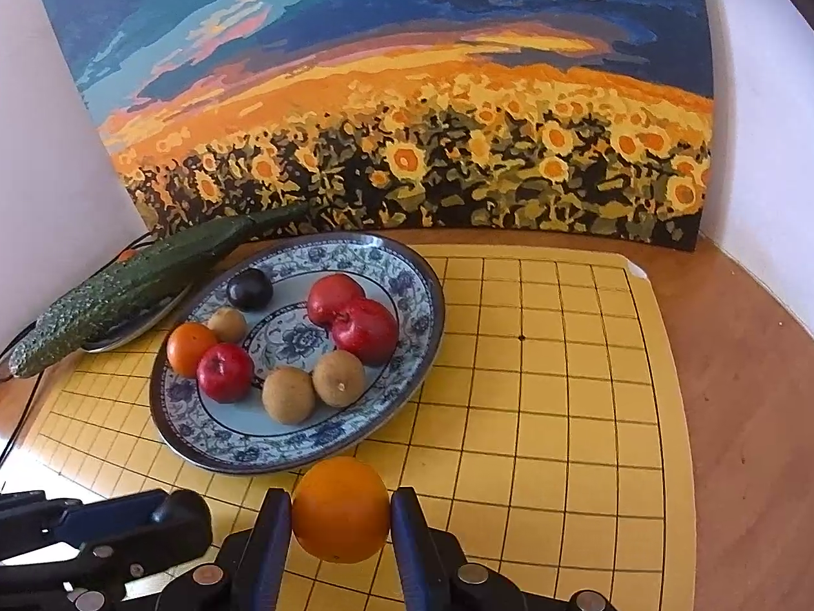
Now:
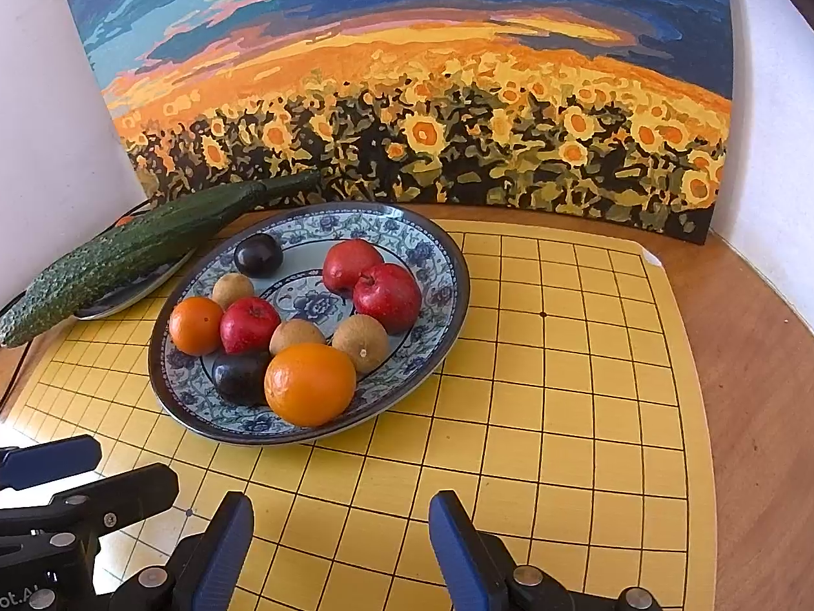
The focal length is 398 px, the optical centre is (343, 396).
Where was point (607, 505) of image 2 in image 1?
[579, 527]
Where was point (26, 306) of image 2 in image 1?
[35, 340]
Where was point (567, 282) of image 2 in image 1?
[547, 303]
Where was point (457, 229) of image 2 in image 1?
[441, 254]
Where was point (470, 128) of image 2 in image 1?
[449, 152]
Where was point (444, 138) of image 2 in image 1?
[425, 163]
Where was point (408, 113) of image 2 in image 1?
[389, 141]
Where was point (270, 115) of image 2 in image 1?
[257, 149]
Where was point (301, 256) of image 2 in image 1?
[291, 289]
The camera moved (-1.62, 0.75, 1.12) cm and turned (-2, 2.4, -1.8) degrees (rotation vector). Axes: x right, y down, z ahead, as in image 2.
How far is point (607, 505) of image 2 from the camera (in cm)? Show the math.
In image 1: (579, 527)
Lens distortion: too large to triangulate
Depth ≈ 12.4 cm
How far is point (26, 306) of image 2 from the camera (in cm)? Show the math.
In image 1: (35, 340)
Lens distortion: too large to triangulate
Depth ≈ 24.0 cm
